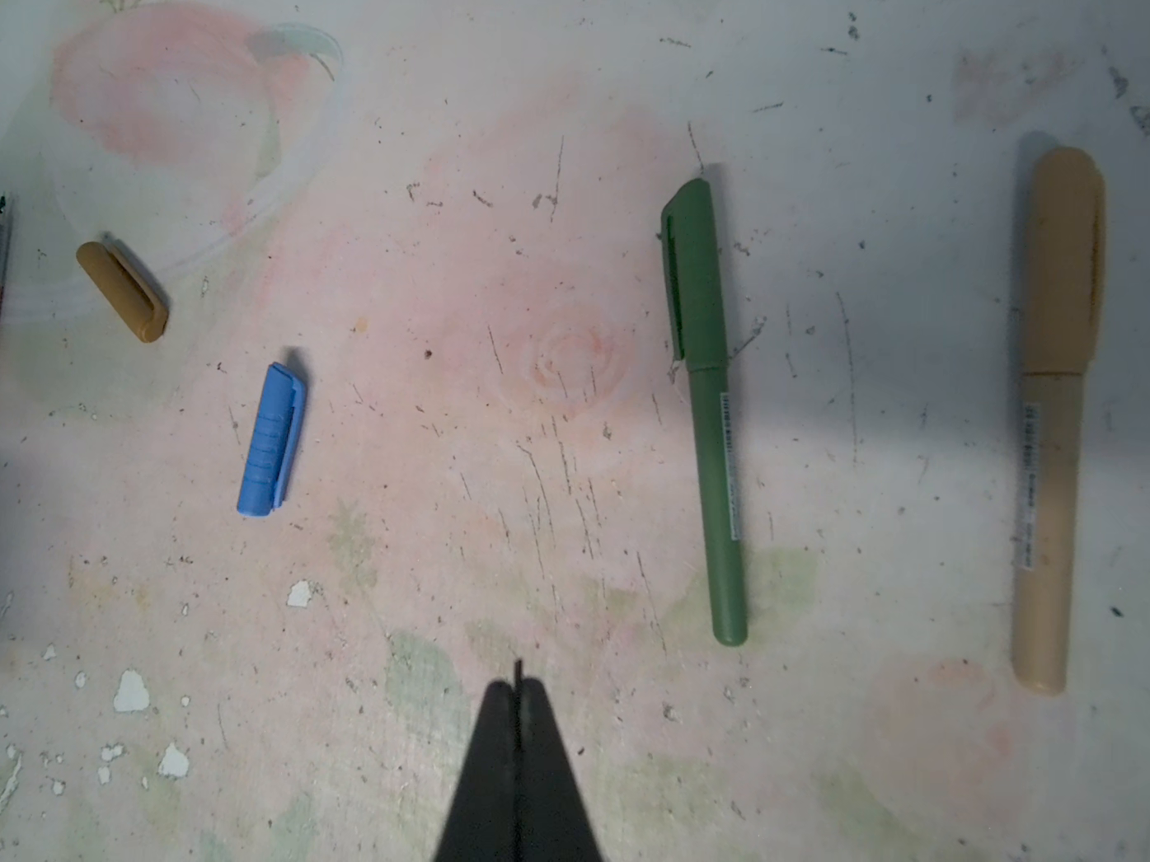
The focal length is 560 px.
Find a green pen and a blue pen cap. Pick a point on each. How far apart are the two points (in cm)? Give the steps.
Green pen: at (689, 241), depth: about 18.1 cm
Blue pen cap: at (272, 447), depth: about 22.5 cm
Difference across the image: about 16.8 cm
Depth difference = 22.5 - 18.1 = 4.4 cm
Total distance = sqrt(difference across the image^2 + depth difference^2) = sqrt(16.8^2 + 4.4^2) = 17.4 cm
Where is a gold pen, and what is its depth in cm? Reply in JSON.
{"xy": [1063, 241], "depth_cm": 15.1}
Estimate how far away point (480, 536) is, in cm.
20.6
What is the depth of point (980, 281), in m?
0.166
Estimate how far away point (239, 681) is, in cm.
23.3
